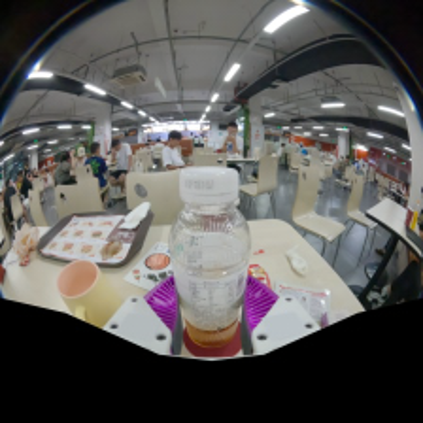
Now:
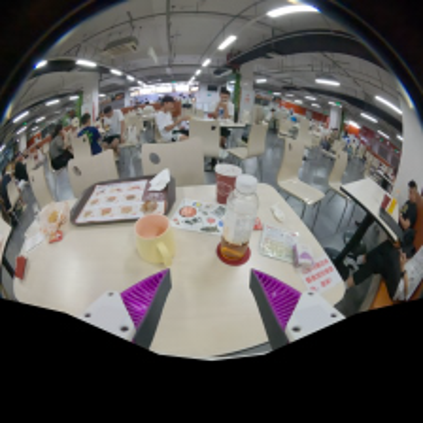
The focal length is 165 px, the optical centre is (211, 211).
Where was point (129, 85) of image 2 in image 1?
[142, 122]
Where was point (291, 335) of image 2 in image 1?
on the gripper
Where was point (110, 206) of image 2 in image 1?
[73, 242]
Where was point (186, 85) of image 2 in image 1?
[197, 124]
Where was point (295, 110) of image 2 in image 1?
[305, 143]
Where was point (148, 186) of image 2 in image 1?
[121, 222]
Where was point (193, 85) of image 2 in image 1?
[204, 124]
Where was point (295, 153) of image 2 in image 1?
[310, 184]
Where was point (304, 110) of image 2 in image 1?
[314, 142]
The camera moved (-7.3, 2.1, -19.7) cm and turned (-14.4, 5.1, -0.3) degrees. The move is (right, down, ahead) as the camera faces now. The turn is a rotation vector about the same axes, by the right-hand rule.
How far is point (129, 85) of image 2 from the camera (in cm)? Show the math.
Same point in image 1: (142, 122)
Lens distortion: too large to triangulate
Estimated depth ≈ 509.1 cm
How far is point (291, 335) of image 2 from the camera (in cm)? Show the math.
Same point in image 1: it moves with the camera, so can't triangulate
Estimated depth ≈ 5.6 cm
